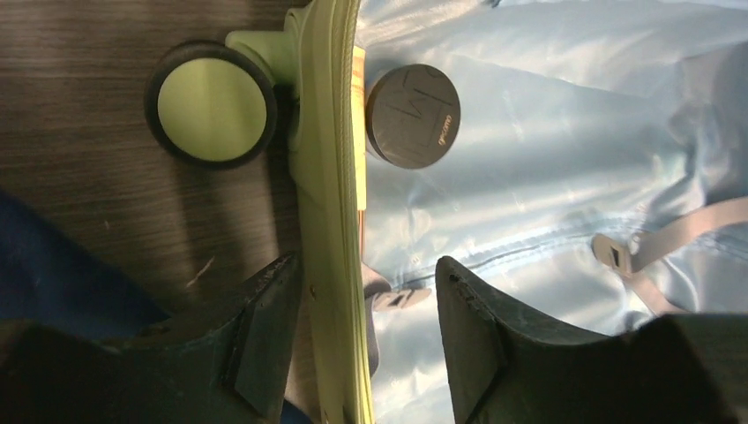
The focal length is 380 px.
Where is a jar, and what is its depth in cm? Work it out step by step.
Location: (414, 115)
Edge pixels: (413, 64), (413, 169)
Size in pixels = 169 - 64 = 105 px
True size ~ 6.2 cm
Depth = focal length * true size / size in pixels = 380 * 6.2 / 105 = 22.4 cm
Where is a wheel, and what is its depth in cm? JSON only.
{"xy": [210, 106], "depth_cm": 16.7}
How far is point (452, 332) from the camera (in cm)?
11.0
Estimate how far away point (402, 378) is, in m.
0.31
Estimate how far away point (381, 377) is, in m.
0.30
